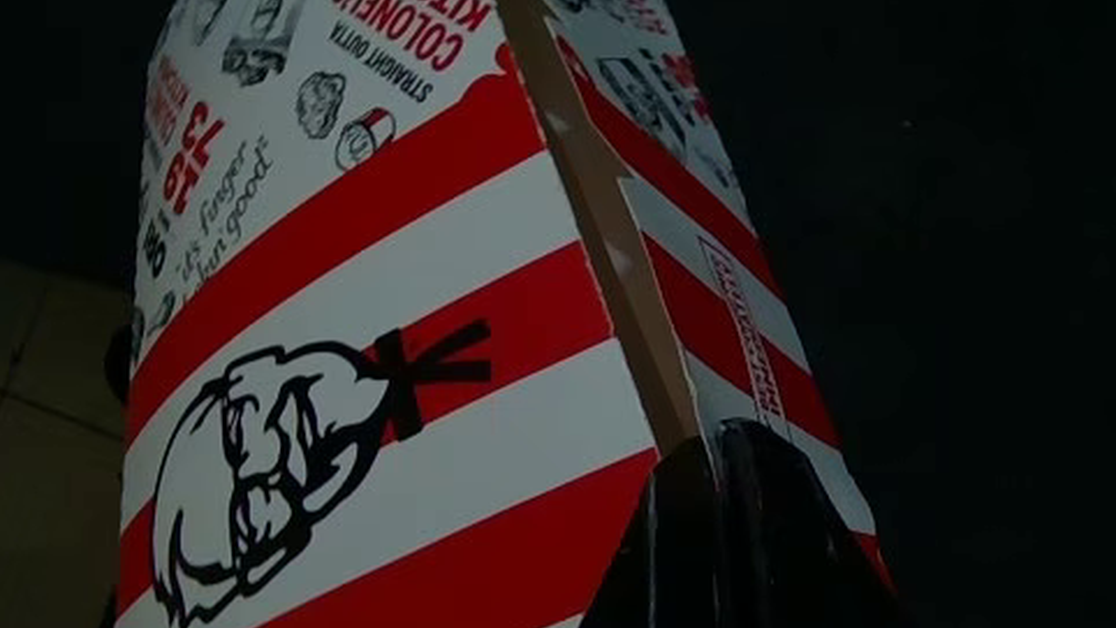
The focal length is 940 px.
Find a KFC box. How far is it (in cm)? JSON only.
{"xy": [450, 281], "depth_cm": 13.3}
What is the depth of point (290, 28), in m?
0.17
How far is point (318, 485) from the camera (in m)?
0.13
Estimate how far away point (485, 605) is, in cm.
11.2
